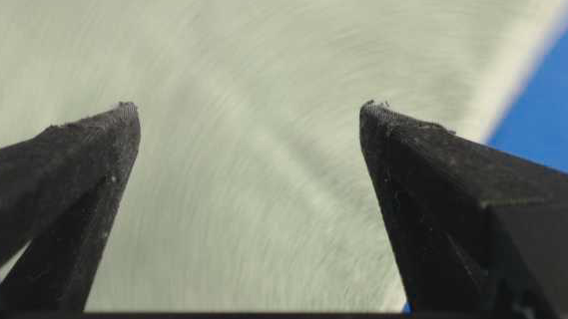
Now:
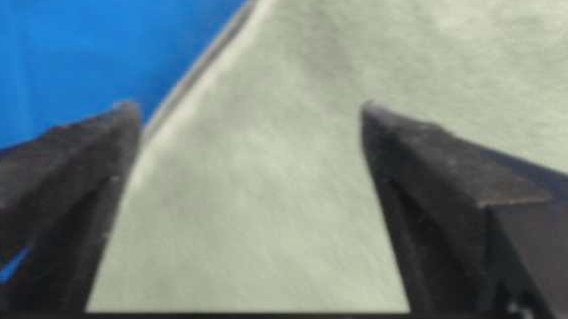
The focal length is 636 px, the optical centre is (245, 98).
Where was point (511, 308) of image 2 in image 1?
on the gripper
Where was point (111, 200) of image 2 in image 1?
on the gripper
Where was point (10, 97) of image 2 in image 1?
out of view
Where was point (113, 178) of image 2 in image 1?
on the gripper
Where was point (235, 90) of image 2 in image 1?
out of view
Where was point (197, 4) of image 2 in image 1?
out of view
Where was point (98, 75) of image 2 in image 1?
out of view
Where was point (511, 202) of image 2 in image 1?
on the gripper
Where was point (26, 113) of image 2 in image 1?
out of view
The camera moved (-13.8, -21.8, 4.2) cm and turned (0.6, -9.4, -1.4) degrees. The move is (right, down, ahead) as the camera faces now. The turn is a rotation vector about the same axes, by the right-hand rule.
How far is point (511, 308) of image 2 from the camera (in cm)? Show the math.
In image 1: it moves with the camera, so can't triangulate
Depth by eye ≈ 8.6 cm
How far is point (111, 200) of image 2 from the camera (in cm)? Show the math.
In image 1: it moves with the camera, so can't triangulate
Depth by eye ≈ 14.4 cm
